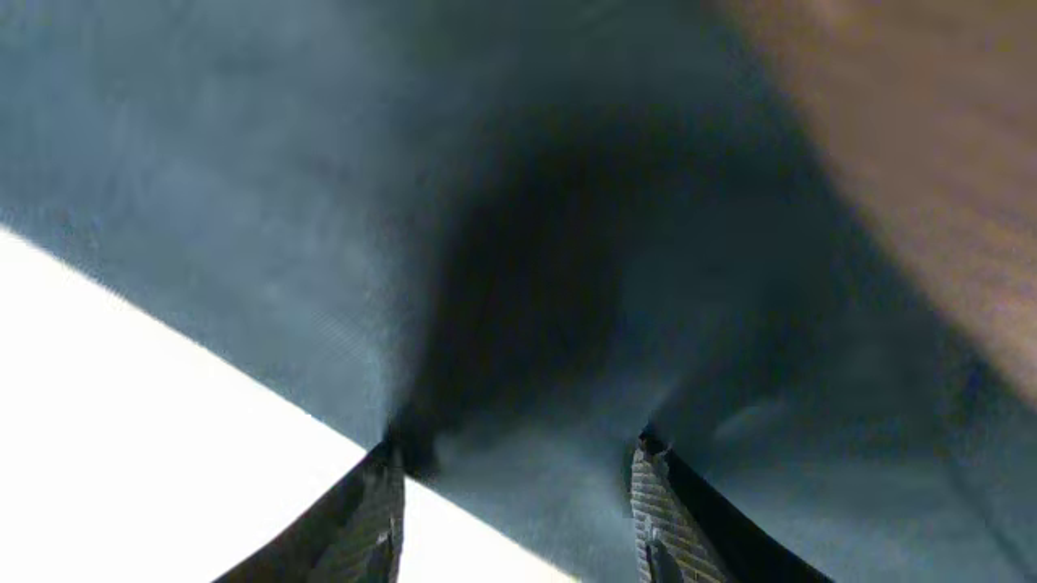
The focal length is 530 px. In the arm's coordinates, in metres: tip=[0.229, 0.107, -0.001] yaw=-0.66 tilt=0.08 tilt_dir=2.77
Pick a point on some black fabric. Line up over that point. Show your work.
Black fabric: pixel (551, 243)
Spot straight below the gripper: (517, 438)
Offset right in the image ≈ 0.005 m
Offset up in the image ≈ 0.042 m
Image right, in the arm's axes = (cos(yaw), sin(yaw)) = (cos(-0.66), sin(-0.66)) = (0.790, -0.613)
Image up, in the arm's axes = (-sin(yaw), cos(yaw)) = (0.613, 0.790)
Move = offset right · image right + offset up · image up = 0.005 · (0.790, -0.613) + 0.042 · (0.613, 0.790) = (0.030, 0.030) m
New position = tip + move = (0.229, 0.107) + (0.030, 0.030) = (0.259, 0.137) m
Length of the move = √(0.030² + 0.030²) = 0.042 m
Lined up already (within 0.02 m)? 0.042 ≥ 0.02, so no
